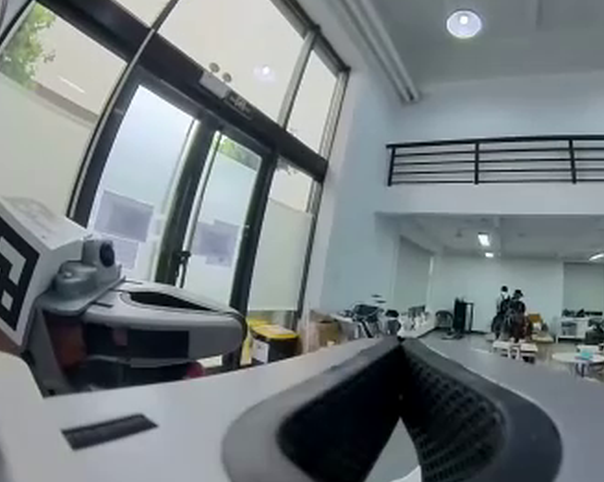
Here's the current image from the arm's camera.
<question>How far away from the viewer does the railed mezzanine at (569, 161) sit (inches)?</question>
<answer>105.5 in.</answer>
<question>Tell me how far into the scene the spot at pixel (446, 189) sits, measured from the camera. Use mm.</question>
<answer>3776 mm.</answer>
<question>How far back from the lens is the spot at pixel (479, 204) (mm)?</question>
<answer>3404 mm.</answer>
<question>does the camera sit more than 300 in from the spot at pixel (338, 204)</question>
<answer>No.</answer>
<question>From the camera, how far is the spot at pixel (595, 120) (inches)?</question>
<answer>94.9 in.</answer>
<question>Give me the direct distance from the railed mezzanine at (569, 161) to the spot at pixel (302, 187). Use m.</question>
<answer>3.973 m.</answer>
